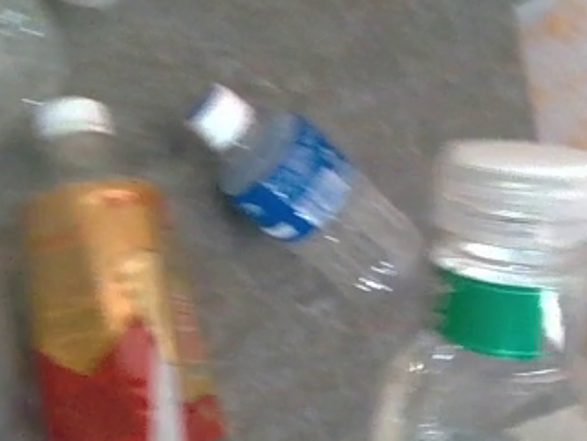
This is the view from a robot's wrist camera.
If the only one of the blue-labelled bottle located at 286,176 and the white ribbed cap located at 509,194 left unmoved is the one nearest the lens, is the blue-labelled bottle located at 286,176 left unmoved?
no

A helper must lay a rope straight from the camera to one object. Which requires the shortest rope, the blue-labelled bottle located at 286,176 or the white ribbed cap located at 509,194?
the white ribbed cap

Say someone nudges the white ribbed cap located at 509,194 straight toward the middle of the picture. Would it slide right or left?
left

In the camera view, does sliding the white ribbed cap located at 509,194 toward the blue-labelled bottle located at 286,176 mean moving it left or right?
left

